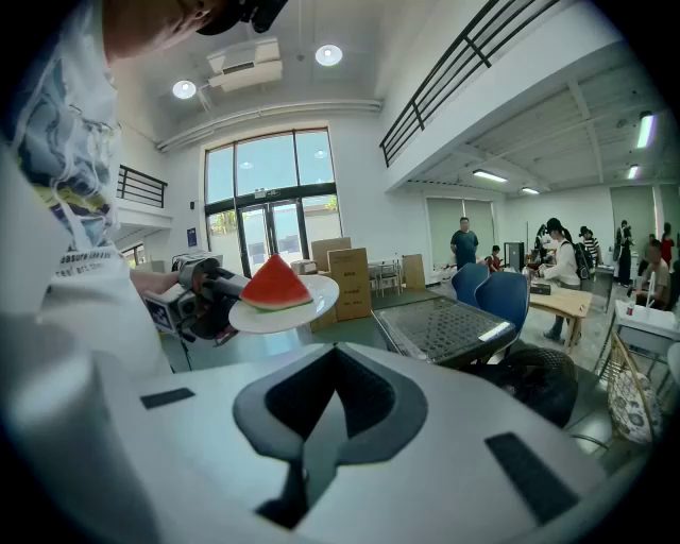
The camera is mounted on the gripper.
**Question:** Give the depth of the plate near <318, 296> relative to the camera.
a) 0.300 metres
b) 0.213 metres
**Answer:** b

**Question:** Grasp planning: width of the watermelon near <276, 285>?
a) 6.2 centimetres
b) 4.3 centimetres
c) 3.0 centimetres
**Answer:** a

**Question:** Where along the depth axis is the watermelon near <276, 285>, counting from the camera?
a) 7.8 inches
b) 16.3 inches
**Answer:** a

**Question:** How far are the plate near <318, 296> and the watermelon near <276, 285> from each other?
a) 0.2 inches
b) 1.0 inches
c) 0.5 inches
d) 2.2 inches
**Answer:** d

